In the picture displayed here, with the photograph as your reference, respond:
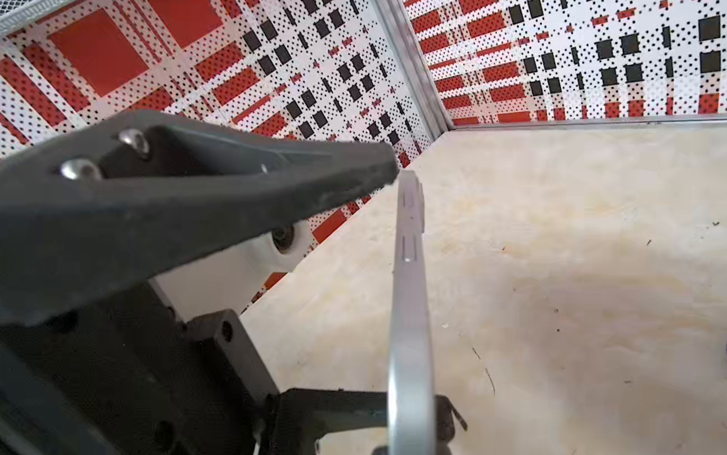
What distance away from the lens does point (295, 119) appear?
0.65 meters

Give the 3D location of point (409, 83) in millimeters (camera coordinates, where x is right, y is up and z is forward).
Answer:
(91, 249, 727)

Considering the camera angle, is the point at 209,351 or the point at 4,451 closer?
the point at 4,451

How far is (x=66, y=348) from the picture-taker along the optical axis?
86mm

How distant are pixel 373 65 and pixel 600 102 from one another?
0.38 m

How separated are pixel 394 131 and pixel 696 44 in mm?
466

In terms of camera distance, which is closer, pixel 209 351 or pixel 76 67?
pixel 209 351

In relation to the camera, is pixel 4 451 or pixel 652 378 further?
pixel 652 378

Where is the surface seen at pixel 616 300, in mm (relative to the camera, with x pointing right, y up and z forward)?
(195, -52, 266)

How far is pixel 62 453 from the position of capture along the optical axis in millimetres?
89

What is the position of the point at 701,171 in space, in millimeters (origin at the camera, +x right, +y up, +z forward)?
(310, 49, 314)

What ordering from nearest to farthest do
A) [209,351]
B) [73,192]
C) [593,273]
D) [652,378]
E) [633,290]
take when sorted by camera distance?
1. [73,192]
2. [209,351]
3. [652,378]
4. [633,290]
5. [593,273]

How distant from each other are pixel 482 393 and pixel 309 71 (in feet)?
1.79

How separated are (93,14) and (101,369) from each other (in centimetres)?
56.5

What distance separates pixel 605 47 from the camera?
456mm

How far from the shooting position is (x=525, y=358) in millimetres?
271

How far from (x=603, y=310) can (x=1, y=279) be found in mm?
316

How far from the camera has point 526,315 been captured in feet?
0.99

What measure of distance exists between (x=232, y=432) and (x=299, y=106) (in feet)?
1.86

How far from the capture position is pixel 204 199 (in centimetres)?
7.9

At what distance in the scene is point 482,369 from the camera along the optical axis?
0.28 metres

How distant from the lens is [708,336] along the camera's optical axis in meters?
0.21

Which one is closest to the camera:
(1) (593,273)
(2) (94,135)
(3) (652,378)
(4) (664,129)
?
(2) (94,135)
